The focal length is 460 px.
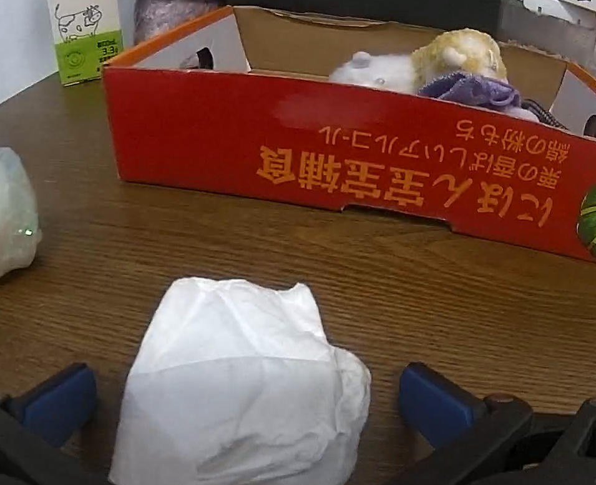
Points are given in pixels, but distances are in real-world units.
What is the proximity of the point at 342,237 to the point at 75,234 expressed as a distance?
133 mm

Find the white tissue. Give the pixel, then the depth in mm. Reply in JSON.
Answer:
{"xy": [242, 390], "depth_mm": 115}

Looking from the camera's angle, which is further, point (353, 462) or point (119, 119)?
point (119, 119)

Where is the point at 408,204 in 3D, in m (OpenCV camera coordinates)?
(0.055, -0.019, 0.228)

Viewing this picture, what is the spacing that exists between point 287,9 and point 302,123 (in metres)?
0.24

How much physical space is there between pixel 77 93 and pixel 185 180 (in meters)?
0.23

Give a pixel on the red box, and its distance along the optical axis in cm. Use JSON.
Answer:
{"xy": [385, 165], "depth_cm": 21.7}

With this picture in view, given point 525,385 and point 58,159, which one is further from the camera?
point 58,159

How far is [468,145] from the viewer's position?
0.662 ft

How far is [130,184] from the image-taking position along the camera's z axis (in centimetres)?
25.4

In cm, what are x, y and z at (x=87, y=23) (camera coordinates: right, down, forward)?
(-20.1, -21.9, 38.7)

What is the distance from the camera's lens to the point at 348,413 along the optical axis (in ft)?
0.40

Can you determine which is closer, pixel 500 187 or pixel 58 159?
pixel 500 187

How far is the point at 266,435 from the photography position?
0.351ft

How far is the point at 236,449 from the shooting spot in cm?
10.4

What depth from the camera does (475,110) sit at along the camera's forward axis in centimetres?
19.1

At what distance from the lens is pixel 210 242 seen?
216mm

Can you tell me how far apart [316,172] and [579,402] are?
0.16 m

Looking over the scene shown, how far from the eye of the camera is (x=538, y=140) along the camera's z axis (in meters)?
0.19
